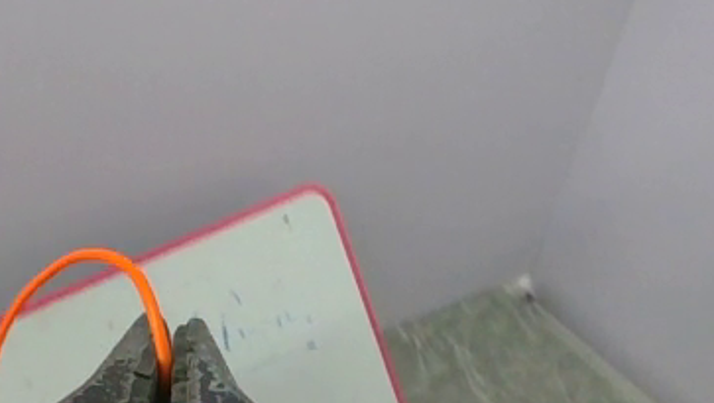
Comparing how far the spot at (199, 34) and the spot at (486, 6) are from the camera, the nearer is the spot at (199, 34).
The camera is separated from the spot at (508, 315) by 107.2cm.
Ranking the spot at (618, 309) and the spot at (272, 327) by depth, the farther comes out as the spot at (618, 309).
